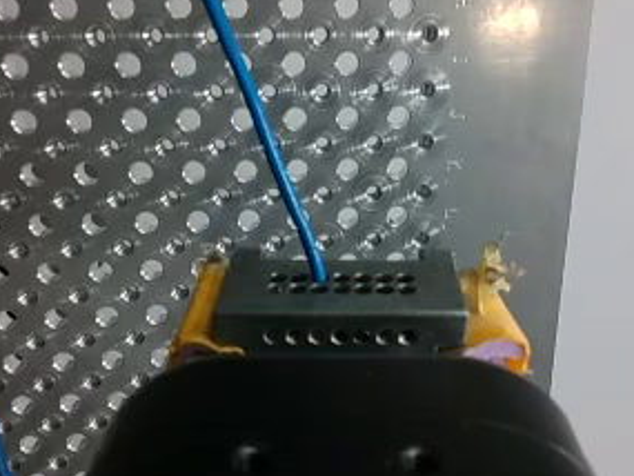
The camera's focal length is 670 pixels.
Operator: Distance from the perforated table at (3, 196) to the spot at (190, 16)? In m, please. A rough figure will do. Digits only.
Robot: 0.10
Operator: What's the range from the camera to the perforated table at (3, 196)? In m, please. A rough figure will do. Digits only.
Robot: 0.28
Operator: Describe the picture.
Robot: A dark grey block with rows of holes and a blue cable in it sits between orange-yellow gripper fingers, in front of a perforated metal plate.
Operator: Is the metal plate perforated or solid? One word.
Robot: Perforated
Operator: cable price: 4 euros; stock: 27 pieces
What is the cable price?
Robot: The cable price is 4 euros.
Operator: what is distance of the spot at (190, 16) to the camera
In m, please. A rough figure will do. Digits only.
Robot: 0.27
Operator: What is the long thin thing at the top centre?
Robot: It is a blue cable.
